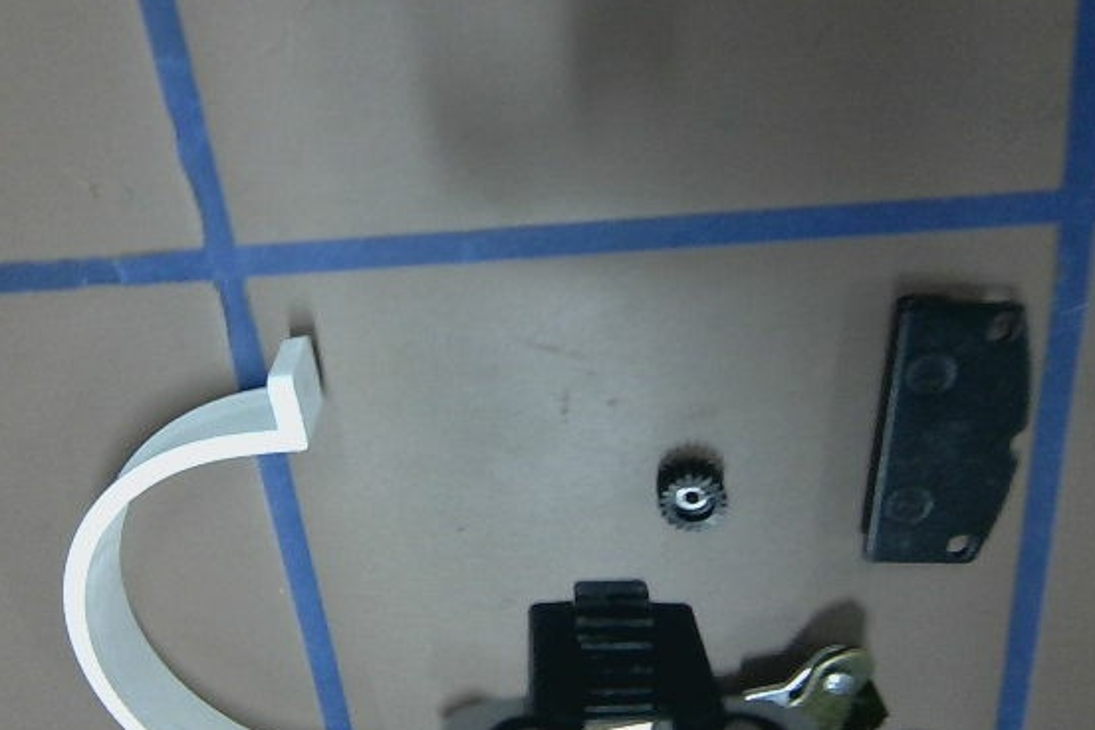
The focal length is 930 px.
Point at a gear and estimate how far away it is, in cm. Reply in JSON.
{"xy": [689, 475], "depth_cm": 28.7}
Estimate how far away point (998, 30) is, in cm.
23.8
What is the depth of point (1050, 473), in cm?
29.3
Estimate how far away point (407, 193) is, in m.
0.261
